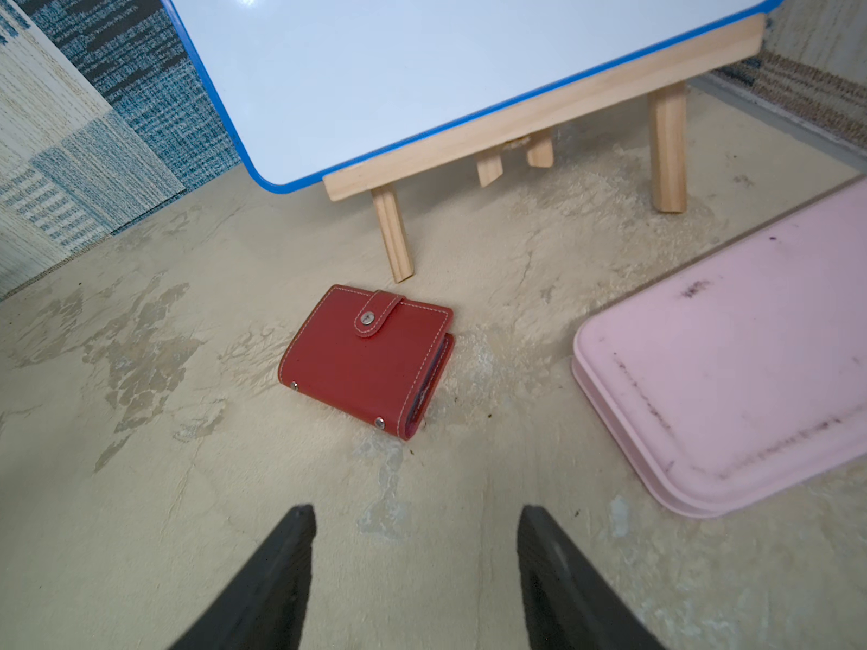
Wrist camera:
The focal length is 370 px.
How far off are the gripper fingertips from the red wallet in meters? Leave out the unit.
0.148
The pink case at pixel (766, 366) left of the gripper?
No.
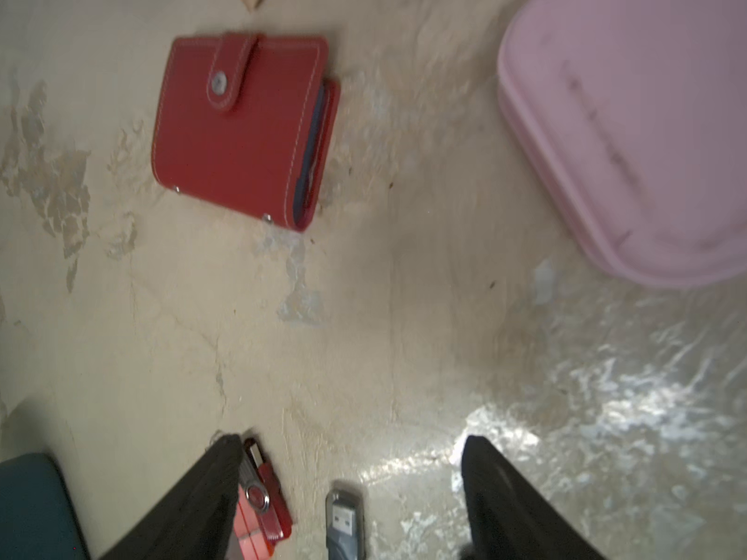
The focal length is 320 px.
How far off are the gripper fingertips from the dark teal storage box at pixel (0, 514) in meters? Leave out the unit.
0.373
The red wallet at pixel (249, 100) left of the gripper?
Yes.
